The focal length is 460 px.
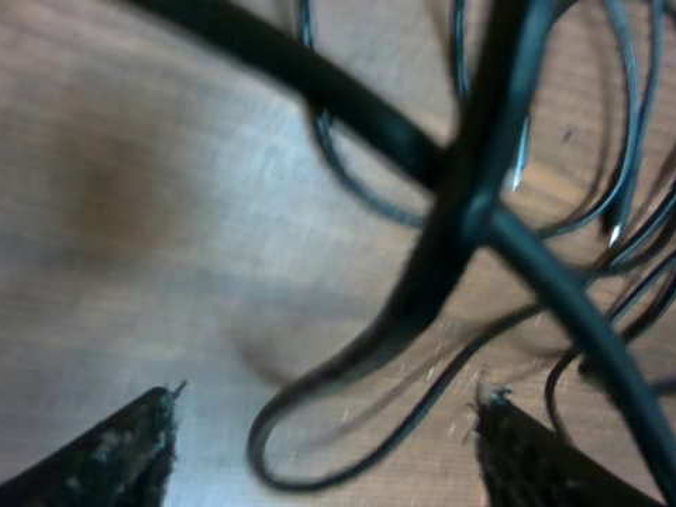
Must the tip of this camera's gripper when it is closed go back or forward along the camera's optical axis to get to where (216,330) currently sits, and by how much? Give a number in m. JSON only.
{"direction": "forward", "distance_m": 0.061}

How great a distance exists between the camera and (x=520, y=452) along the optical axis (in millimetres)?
76

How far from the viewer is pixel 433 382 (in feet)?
0.61

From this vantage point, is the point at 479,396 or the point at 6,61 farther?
the point at 479,396

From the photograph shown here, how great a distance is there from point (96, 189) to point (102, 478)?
9.8 centimetres

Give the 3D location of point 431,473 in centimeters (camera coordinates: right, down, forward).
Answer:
(4.0, 9.4, 19.3)

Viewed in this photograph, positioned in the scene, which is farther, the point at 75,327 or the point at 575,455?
the point at 75,327

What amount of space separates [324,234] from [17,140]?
0.322 feet

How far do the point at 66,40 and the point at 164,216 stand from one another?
2.26 inches

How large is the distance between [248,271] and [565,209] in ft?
0.45

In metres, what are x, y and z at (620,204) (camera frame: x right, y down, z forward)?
(0.128, -0.022, 0.208)

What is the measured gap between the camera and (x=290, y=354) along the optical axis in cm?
16.6

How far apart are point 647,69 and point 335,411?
20.2 centimetres

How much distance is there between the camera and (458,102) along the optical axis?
17.5cm

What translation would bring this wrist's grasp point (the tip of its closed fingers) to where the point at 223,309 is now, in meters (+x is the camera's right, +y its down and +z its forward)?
(-0.037, -0.015, 0.061)

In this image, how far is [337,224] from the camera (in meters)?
0.17

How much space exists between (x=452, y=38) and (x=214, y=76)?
90mm

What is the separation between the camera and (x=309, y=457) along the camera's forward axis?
174mm

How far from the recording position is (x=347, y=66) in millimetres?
160

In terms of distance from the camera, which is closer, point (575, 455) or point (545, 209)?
point (575, 455)

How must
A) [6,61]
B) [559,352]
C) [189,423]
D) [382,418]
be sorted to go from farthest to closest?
[559,352] → [382,418] → [189,423] → [6,61]

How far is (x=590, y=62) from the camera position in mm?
194

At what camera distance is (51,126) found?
13.3 centimetres

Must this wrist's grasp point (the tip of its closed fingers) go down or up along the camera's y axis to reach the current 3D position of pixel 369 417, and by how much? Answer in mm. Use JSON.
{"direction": "down", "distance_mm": 31}

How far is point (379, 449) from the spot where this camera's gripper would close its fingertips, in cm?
10.1

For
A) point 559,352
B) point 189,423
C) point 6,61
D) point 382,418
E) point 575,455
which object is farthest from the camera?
point 559,352

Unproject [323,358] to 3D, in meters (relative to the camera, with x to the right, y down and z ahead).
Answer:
(-0.006, 0.039, 0.171)
